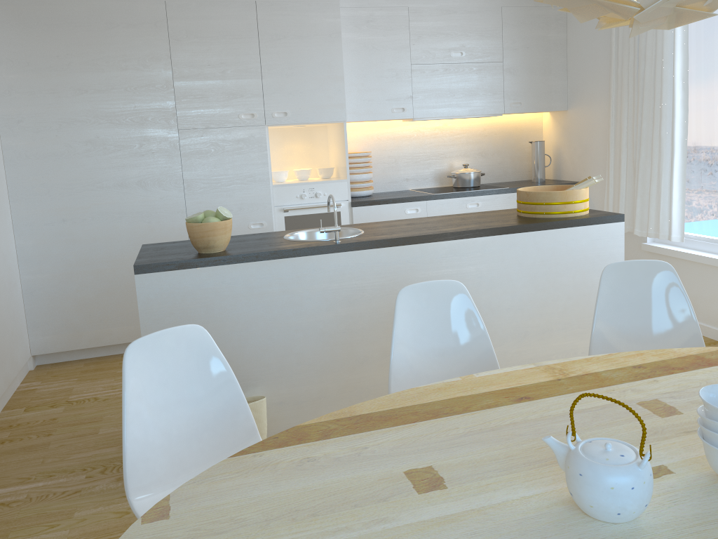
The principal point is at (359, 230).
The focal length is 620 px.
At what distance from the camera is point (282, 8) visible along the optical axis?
4.35 meters

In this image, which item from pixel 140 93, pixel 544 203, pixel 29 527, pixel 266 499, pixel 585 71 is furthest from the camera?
pixel 585 71

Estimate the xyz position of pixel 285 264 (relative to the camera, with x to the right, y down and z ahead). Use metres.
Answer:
(-0.33, 0.15, 2.75)

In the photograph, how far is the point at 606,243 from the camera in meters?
3.19

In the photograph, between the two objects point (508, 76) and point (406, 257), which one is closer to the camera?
point (406, 257)

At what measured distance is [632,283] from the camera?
234 cm

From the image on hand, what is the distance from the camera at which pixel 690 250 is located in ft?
13.7

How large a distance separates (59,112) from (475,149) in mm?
3338

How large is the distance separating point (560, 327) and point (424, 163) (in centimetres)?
252

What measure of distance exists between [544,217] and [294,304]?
4.58 ft

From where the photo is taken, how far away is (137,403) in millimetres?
1692

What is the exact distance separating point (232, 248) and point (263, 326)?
388 mm

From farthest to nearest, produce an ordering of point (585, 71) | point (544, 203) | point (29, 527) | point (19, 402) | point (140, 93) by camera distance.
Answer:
1. point (585, 71)
2. point (140, 93)
3. point (19, 402)
4. point (544, 203)
5. point (29, 527)

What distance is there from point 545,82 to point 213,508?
4.75 meters

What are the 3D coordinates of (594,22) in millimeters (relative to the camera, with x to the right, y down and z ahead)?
(1840, -1622, 4840)

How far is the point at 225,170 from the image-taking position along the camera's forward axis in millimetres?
4388

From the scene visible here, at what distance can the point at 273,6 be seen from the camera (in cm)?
434

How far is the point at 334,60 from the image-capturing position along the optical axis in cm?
450

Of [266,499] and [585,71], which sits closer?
[266,499]

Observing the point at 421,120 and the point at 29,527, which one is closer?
the point at 29,527

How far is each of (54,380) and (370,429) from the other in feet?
10.6

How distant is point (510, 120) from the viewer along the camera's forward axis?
559cm

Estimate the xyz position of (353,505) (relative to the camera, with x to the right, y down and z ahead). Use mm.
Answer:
(-11, 521, 1176)
